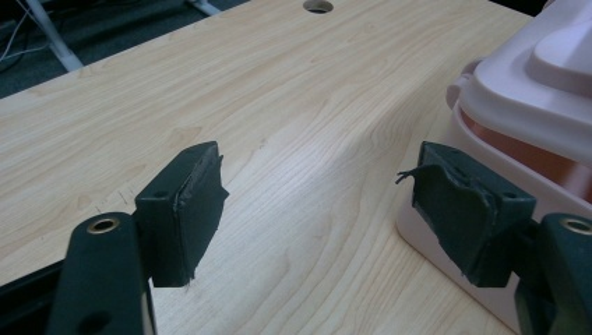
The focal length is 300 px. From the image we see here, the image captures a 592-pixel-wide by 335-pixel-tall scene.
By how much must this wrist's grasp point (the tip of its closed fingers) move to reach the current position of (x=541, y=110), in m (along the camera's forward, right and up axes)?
(0.028, 0.104, 0.028)

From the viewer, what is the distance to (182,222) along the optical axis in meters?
0.07

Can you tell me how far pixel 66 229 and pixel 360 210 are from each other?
246 millimetres

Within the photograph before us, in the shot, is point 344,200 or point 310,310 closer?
point 310,310

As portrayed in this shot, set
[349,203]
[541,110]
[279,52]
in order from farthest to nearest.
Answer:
[279,52] > [349,203] > [541,110]

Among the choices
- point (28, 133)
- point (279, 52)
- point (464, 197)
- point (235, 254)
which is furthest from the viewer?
point (279, 52)

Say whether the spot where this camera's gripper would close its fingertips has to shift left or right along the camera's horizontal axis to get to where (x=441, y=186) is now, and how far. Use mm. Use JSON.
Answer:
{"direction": "right", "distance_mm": 32}

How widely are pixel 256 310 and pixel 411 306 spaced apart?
11.3 centimetres

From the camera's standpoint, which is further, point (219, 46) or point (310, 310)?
point (219, 46)

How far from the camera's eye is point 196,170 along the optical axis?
0.279 feet

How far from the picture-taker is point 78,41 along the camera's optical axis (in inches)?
59.77

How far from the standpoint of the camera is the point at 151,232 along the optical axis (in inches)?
2.84

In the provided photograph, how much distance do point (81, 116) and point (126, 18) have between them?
1.70m

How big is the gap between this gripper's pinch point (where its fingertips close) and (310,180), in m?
0.17

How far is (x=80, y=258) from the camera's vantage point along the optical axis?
5.9 cm

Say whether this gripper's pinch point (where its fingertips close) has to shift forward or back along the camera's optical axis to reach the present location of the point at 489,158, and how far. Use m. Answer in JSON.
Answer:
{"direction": "forward", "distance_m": 0.037}

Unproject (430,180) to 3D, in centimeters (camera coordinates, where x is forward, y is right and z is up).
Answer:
(9.2, 4.1, -0.4)

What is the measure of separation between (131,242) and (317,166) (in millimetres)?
238

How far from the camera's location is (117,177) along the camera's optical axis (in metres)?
0.28

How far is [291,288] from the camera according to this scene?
0.740 ft

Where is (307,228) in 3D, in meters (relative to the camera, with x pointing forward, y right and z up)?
(0.255, 0.010, -0.051)

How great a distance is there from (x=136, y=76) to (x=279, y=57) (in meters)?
0.18

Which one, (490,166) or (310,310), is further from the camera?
(310,310)

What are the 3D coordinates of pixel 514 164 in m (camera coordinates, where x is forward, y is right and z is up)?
(0.142, 0.103, 0.002)

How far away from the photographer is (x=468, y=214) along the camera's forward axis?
0.08m

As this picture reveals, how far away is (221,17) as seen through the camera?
456 mm

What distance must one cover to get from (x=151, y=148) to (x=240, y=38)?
0.705 feet
